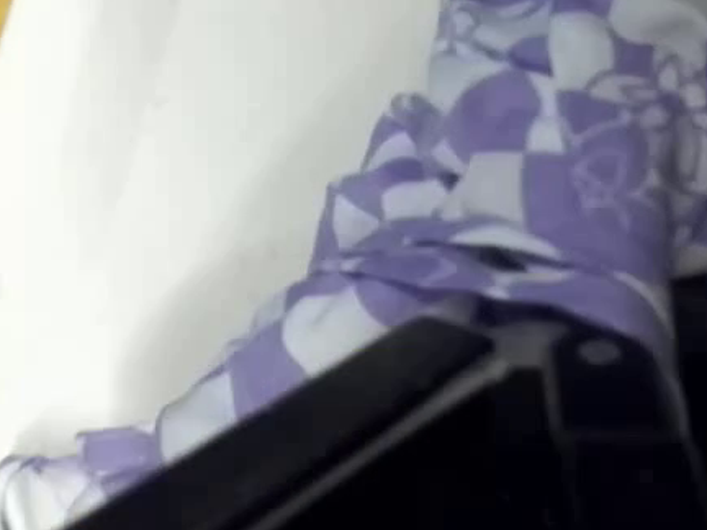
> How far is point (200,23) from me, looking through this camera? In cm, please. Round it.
about 25 cm
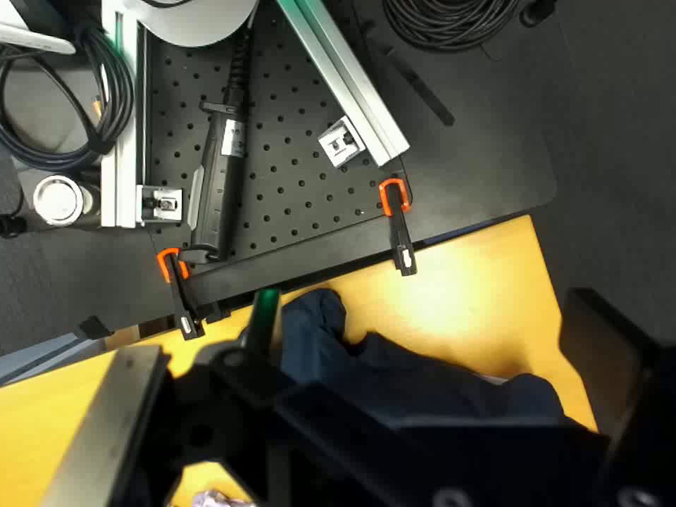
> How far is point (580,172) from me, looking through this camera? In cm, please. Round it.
about 135 cm
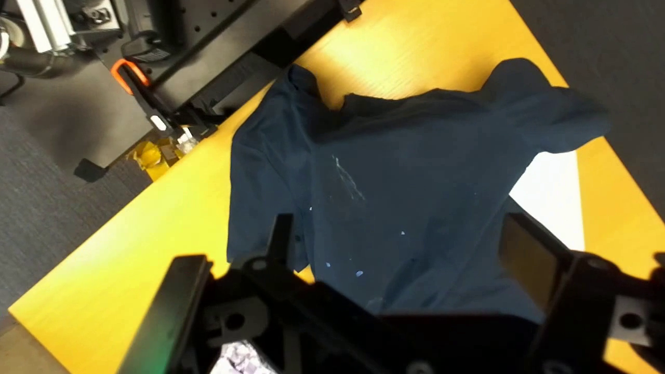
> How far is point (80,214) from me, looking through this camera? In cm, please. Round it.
about 142 cm
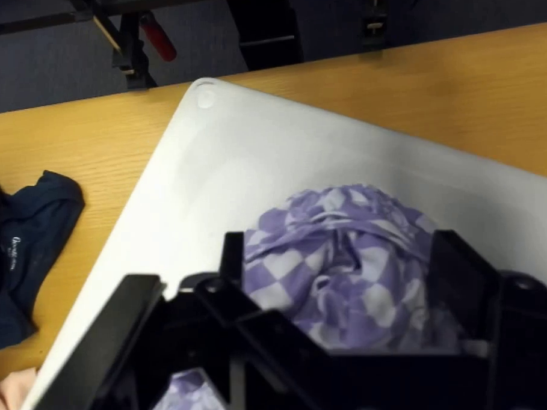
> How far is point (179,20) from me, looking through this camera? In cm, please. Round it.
about 144 cm
